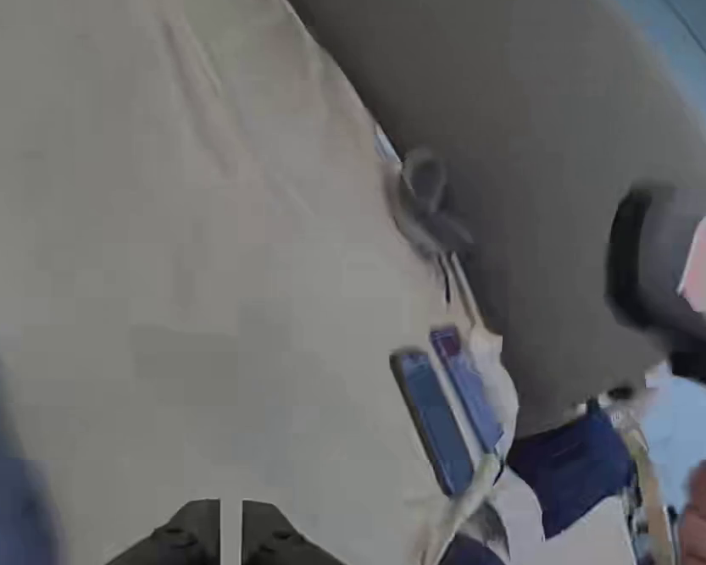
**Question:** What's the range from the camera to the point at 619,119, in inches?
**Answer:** 26.6

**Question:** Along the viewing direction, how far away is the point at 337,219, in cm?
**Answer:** 50.6

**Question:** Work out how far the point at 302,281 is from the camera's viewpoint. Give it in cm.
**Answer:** 37.9

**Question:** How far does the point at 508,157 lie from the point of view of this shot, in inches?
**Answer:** 30.1

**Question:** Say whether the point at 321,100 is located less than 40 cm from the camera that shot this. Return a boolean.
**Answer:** false

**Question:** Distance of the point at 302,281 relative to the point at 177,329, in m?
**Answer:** 0.148

